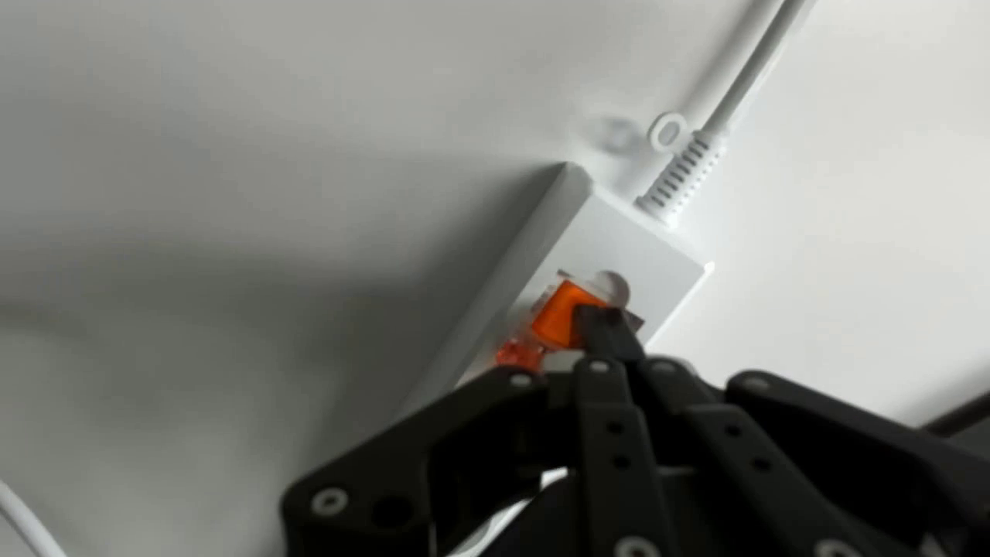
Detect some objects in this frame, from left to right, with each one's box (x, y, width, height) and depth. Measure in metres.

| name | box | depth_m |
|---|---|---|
| white power strip | [399, 163, 314, 254] | 0.165 |
| white cable | [637, 0, 178, 228] | 0.185 |

